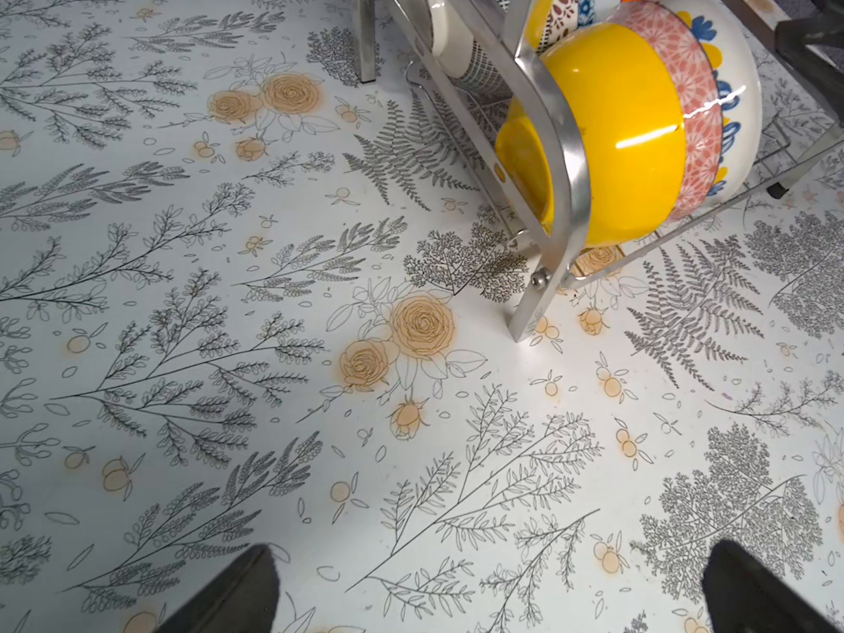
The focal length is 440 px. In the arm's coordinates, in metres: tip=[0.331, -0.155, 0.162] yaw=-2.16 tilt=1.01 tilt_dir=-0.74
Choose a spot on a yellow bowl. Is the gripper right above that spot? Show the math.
Yellow bowl: pixel (608, 71)
Going straight down, the gripper lands at: (418, 574)
Gap right in the picture ~ 0.058 m
Gap up in the picture ~ 0.188 m
Picture right, in the arm's axes = (cos(yaw), sin(yaw)) = (cos(-2.16), sin(-2.16)) = (-0.556, -0.831)
Picture up, in the arm's axes = (-sin(yaw), cos(yaw)) = (0.831, -0.556)
Move = gap right * picture right + gap up * picture up = 0.058 * (-0.556, -0.831) + 0.188 * (0.831, -0.556) = (0.124, -0.153) m
Goal = tip + move = (0.331, -0.155) + (0.124, -0.153) = (0.455, -0.308) m
Length of the move = sqrt(0.124**2 + (-0.153)**2) = 0.197 m
Lined up (within 0.02 m)? 0.197 >= 0.02, so no
